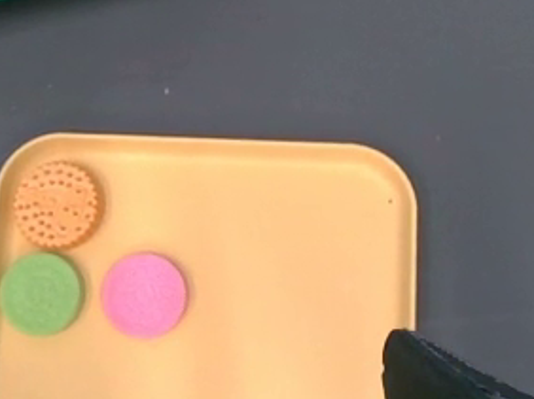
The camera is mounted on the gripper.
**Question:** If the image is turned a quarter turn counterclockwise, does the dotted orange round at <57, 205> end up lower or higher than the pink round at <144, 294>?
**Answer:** lower

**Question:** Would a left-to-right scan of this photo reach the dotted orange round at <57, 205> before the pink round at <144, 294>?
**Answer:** yes

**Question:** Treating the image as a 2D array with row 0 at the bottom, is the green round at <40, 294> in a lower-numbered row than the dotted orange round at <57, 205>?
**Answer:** yes

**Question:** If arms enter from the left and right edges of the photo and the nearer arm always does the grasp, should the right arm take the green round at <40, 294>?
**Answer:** no

